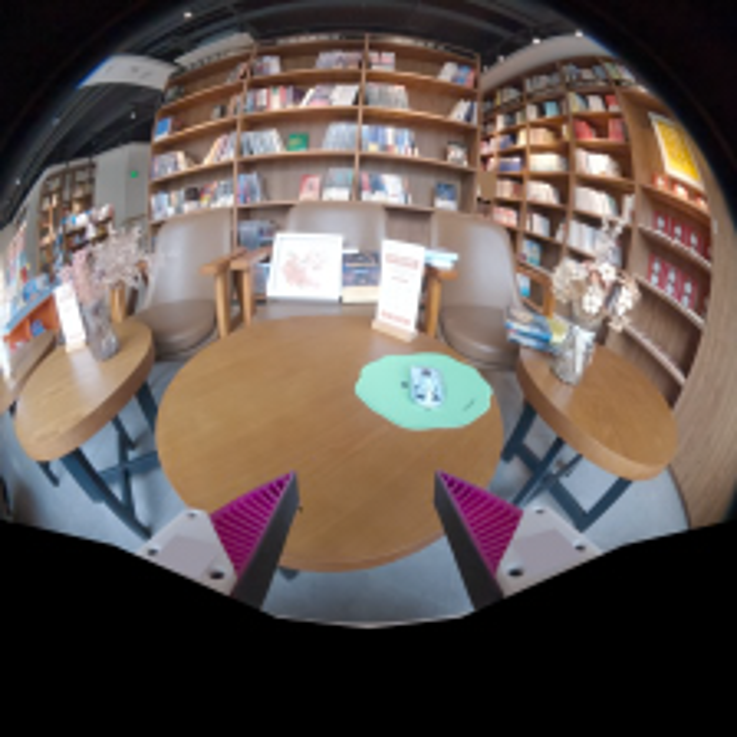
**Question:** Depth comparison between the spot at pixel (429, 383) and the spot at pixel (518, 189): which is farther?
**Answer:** the spot at pixel (518, 189)

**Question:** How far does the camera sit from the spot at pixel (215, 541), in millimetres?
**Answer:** 78 millimeters

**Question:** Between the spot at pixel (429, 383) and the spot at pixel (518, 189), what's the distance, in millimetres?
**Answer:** 3539 millimeters

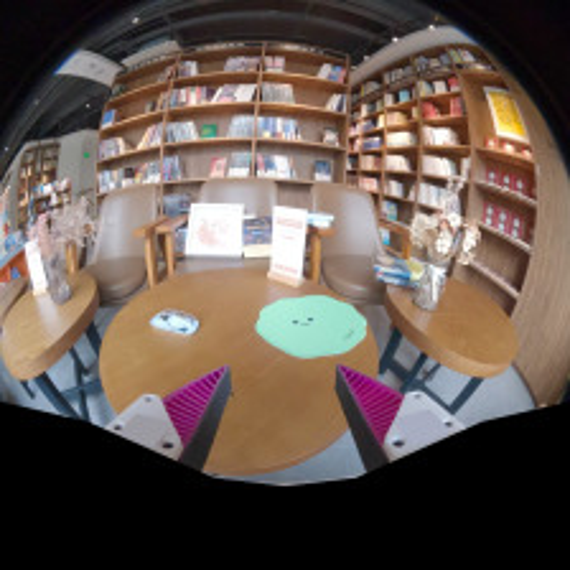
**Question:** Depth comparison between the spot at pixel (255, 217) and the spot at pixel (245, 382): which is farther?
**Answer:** the spot at pixel (255, 217)

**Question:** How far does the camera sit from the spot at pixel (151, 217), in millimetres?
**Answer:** 1059 millimeters

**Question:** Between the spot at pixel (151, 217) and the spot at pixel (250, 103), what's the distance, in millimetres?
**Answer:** 1367 millimeters

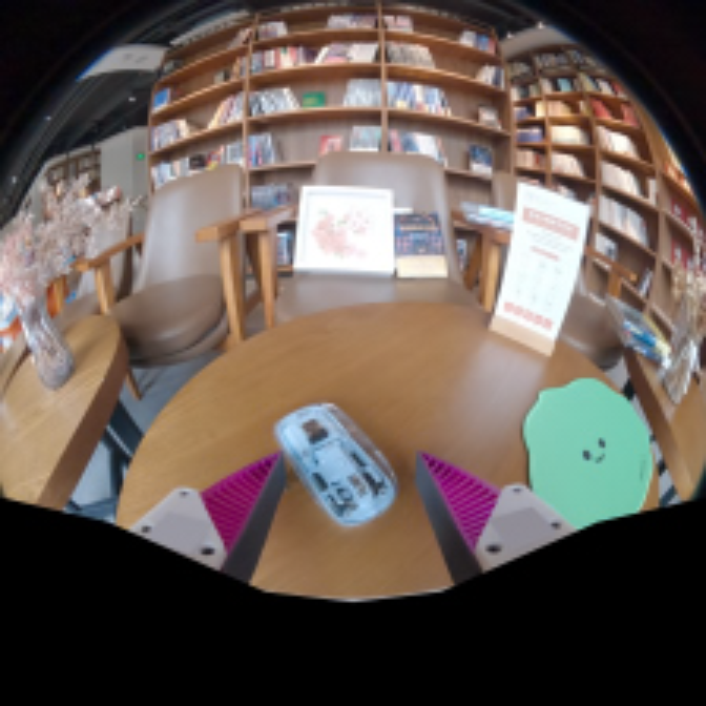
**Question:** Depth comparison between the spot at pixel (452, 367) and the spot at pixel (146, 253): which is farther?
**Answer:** the spot at pixel (146, 253)

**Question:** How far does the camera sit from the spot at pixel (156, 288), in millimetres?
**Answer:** 788 millimeters

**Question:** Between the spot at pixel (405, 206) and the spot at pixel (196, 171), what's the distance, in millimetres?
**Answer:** 1630 millimeters

